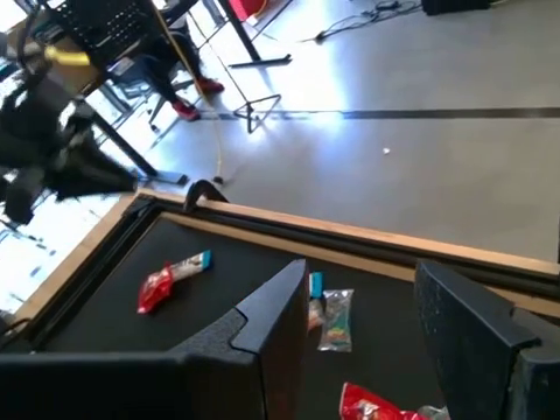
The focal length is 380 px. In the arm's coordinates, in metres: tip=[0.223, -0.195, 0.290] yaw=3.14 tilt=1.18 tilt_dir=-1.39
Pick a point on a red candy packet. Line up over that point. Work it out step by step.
Red candy packet: at (359, 404)
Spot straight below the gripper: below the image
Offset right in the image ≈ -0.105 m
Offset up in the image ≈ 0.059 m
Image right, in the arm's axes = (cos(yaw), sin(yaw)) = (cos(3.14), sin(3.14)) = (-1.000, 0.002)
Image up, in the arm's axes = (-sin(yaw), cos(yaw)) = (-0.002, -1.000)
Move = offset right * image right + offset up * image up = -0.105 * (-1.000, 0.002) + 0.059 * (-0.002, -1.000) = (0.105, -0.059) m
New position = tip + move = (0.223, -0.195) + (0.105, -0.059) = (0.328, -0.254) m
Length of the move = sqrt(0.105^2 + (-0.059)^2) = 0.120 m
Lined up already (within 0.02 m)? 0.120 >= 0.02, so no
